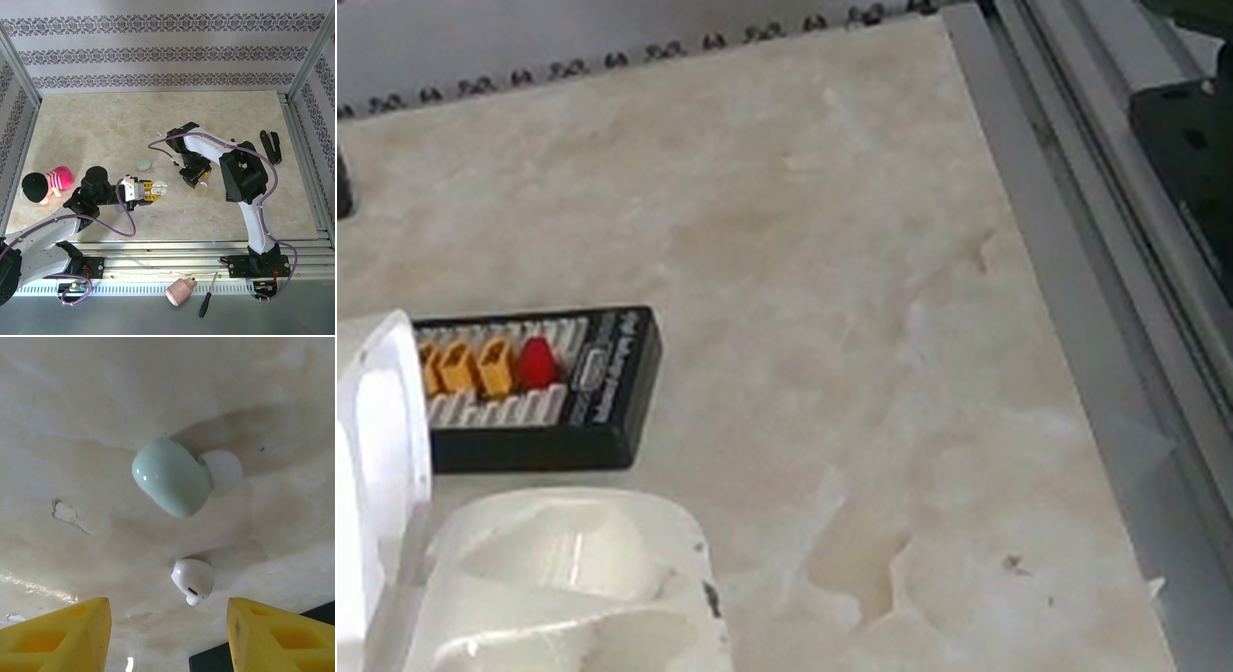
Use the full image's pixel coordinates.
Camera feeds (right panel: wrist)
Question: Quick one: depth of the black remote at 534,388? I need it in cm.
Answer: 41.6 cm

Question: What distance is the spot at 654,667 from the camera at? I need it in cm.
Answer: 7.6 cm

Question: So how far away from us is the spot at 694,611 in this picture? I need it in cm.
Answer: 7.9 cm

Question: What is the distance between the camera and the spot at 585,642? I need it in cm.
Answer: 7.5 cm

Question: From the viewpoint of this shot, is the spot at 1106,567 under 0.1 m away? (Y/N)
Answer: N

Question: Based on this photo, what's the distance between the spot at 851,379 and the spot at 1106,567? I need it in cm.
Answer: 10.8 cm

